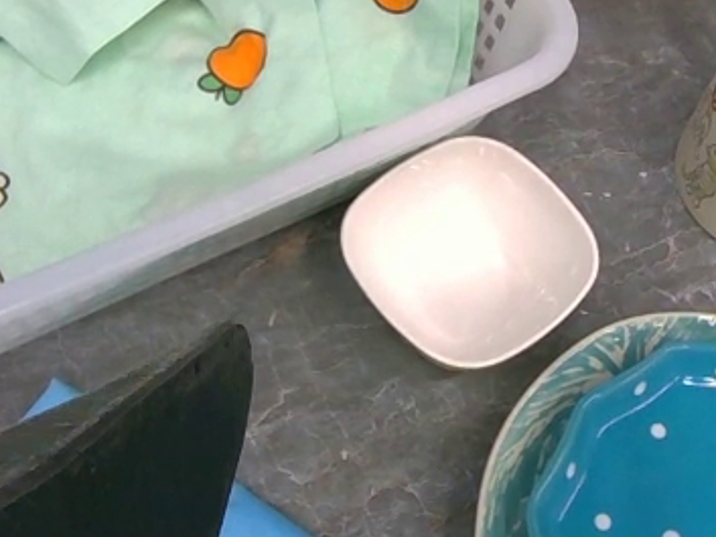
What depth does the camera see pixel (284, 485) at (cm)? 38.8 cm.
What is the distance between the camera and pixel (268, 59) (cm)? 42.8 cm.
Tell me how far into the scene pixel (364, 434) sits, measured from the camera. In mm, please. 397 mm.
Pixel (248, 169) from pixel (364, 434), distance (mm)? 133 mm.
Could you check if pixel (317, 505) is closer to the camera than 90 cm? Yes.
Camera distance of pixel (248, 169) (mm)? 419 mm.
